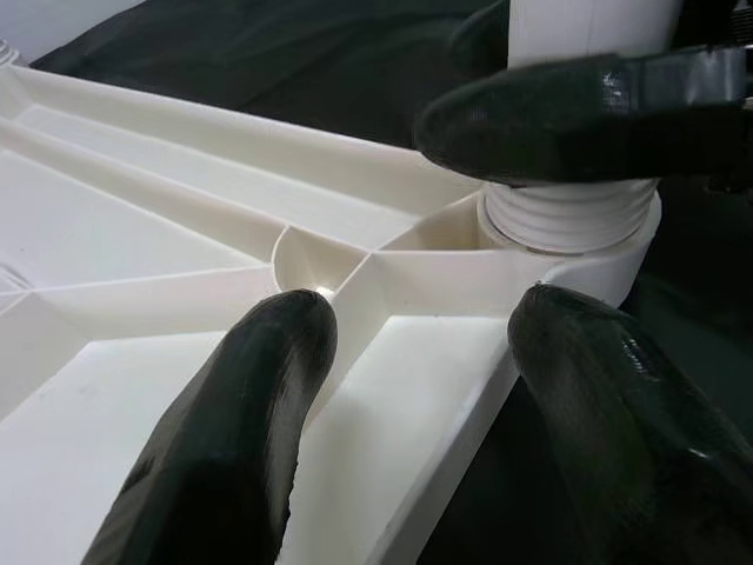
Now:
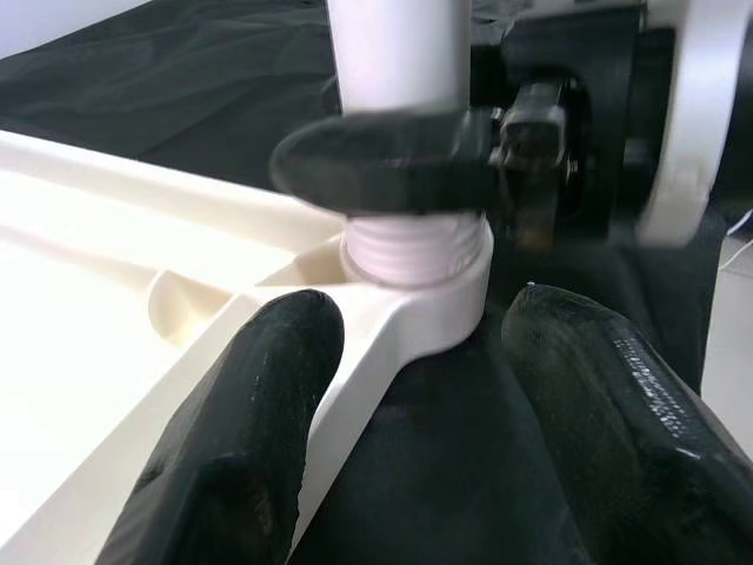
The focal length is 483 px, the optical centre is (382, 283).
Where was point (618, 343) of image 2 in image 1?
on the gripper
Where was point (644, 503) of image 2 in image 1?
on the gripper
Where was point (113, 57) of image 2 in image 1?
[208, 10]
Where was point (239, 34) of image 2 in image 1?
out of view
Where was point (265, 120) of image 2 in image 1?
[365, 67]
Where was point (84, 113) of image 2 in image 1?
[184, 66]
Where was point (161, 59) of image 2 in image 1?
[255, 10]
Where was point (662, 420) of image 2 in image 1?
on the gripper
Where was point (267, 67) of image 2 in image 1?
[363, 12]
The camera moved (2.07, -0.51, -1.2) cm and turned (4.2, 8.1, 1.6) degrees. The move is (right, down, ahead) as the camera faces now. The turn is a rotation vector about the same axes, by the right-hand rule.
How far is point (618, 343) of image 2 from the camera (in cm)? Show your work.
Match in image 1: it moves with the camera, so can't triangulate
Depth by eye: about 6.8 cm
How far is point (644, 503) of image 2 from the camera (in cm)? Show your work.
Match in image 1: it moves with the camera, so can't triangulate
Depth by eye: about 5.9 cm
